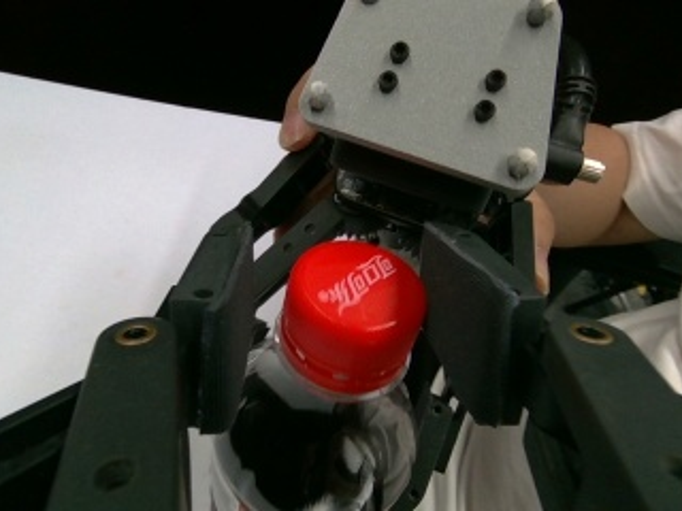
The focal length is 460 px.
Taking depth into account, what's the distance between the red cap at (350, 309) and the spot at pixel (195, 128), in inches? About 17.7 in, straight-line.
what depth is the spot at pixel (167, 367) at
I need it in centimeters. 6.4 cm, roughly.
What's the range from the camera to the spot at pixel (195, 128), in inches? 19.4 in.
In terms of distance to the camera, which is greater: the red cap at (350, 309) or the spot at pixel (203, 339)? The red cap at (350, 309), I'd say.
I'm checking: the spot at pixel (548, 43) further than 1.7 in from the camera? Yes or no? Yes
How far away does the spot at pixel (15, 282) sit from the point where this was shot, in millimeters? 315 mm.
